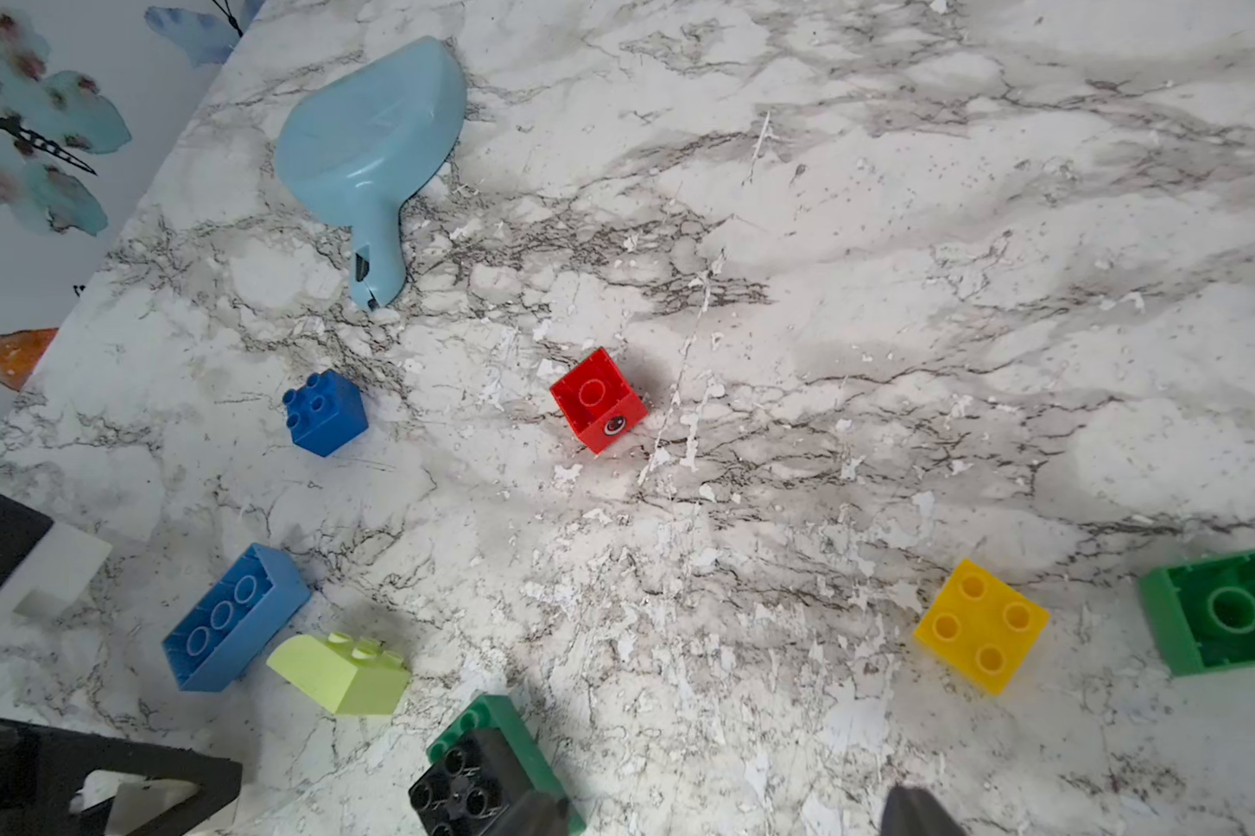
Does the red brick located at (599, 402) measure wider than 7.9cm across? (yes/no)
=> no
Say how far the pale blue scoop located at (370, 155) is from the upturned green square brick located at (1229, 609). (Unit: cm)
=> 46.9cm
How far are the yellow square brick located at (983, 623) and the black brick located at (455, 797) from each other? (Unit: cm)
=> 19.3cm
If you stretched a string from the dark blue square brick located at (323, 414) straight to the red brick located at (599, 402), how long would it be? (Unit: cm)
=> 16.1cm
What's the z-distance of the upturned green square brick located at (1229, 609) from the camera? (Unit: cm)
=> 18.3cm
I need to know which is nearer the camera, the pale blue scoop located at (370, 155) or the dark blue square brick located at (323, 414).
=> the dark blue square brick
